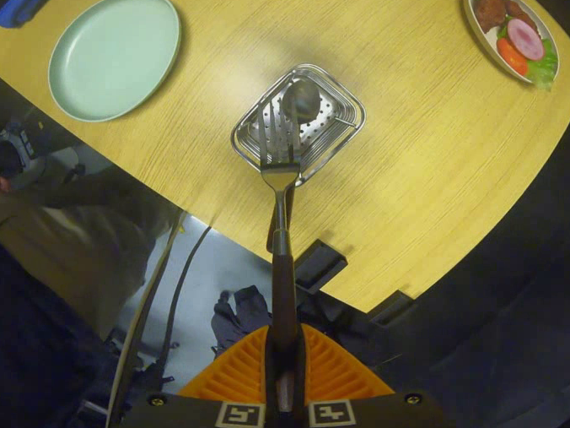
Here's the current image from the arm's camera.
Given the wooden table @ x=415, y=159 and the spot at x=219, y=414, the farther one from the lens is the wooden table @ x=415, y=159.
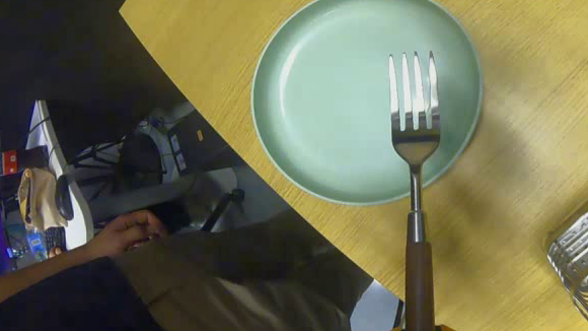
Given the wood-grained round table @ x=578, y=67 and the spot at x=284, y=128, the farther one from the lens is the spot at x=284, y=128.
